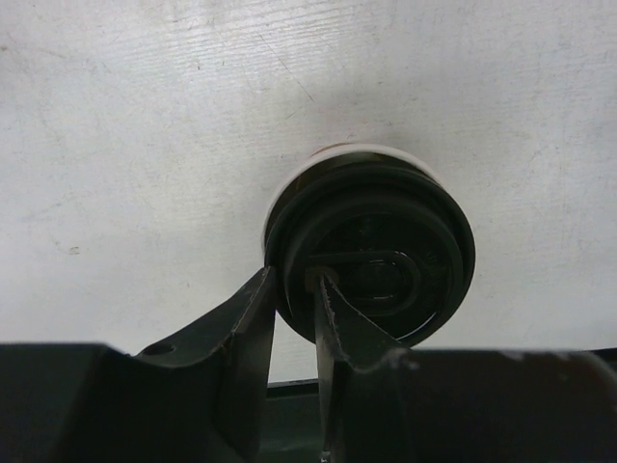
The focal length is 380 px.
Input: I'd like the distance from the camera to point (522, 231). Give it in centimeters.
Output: Approx. 26 cm
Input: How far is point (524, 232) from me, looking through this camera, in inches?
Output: Approx. 10 in
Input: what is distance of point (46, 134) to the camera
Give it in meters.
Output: Approx. 0.24 m
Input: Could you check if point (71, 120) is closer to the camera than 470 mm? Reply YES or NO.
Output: YES
